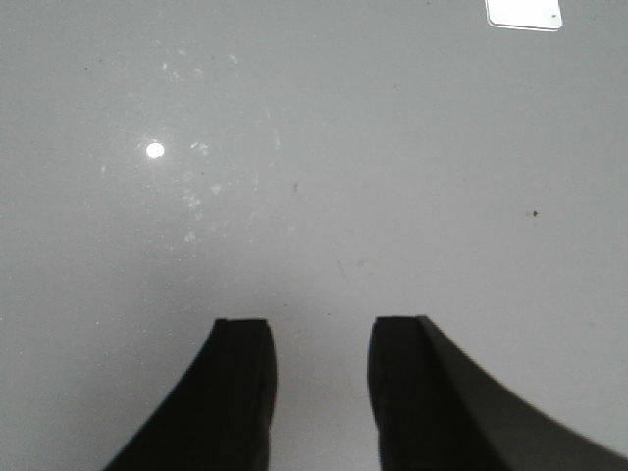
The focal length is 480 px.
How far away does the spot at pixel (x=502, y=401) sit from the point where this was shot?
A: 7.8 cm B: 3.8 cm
A
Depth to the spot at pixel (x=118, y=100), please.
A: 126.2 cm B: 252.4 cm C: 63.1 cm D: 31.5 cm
D
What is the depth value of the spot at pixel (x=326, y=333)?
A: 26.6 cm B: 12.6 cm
A
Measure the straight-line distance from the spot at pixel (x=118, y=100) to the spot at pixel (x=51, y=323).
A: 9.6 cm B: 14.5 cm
B
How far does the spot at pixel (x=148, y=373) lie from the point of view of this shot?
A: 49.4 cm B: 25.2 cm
B
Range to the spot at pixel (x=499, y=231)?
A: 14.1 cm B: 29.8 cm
B
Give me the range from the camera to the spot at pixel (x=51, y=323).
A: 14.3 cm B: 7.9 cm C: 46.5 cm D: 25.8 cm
D
